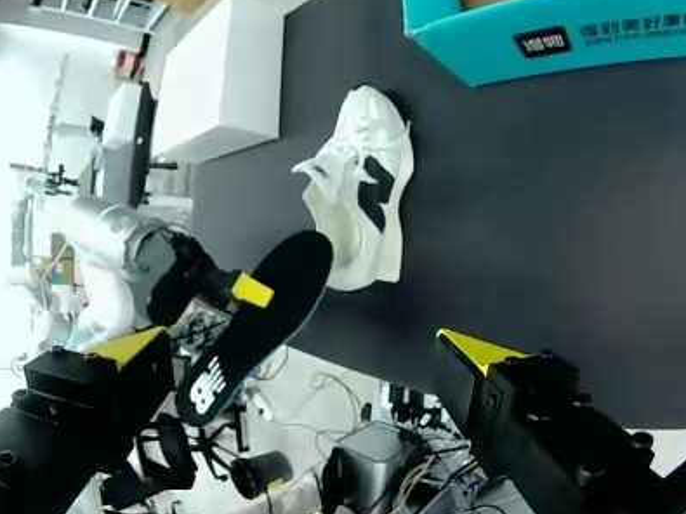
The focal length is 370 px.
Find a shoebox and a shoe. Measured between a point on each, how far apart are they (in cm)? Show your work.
Shoebox: pixel (580, 25), depth ~ 23.6 cm
Shoe: pixel (355, 181), depth ~ 46.2 cm
Offset across the image ~ 23.4 cm
Depth offset = 46.2 - 23.6 = 22.6 cm
Straight-line distance = sqrt(offset across the image**2 + depth offset**2) = sqrt(23.4**2 + 22.6**2) = 32.5 cm
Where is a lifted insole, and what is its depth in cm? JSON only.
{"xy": [252, 327], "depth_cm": 36.7}
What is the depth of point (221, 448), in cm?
215.1
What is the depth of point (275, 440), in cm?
184.0
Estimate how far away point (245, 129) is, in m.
0.68
